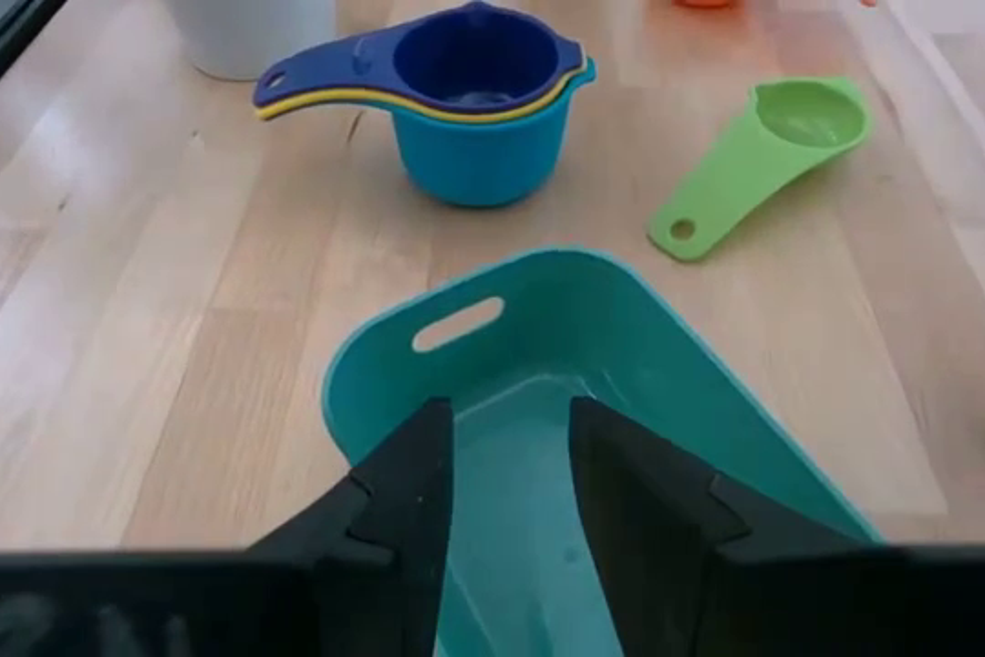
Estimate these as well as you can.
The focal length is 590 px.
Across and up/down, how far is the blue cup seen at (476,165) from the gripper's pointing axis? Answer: To center the blue cup seen at (476,165) on the tool axis, the gripper moves 0.7 cm left and 3.3 cm up.
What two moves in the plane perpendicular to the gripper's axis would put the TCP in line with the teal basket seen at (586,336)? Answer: Move the gripper 3.1 cm right and 2.0 cm down.
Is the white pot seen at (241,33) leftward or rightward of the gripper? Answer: Left for the white pot seen at (241,33).
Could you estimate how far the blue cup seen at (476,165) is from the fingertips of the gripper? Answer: 16.3 cm away.
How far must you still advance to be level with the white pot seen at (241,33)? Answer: It's 26.5 cm.
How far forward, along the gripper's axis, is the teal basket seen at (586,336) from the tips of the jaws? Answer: 9.9 cm.
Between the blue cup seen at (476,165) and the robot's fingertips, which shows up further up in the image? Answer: The blue cup seen at (476,165) is further up in the image.
